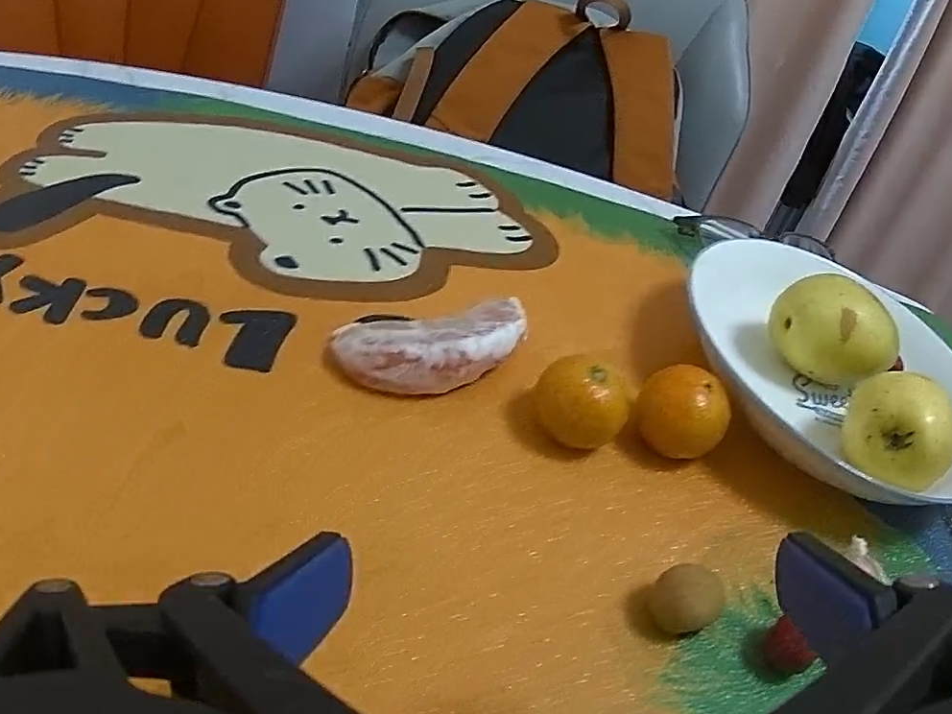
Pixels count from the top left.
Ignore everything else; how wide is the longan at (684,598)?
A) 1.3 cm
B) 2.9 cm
B)
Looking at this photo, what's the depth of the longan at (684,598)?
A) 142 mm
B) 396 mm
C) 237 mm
C)
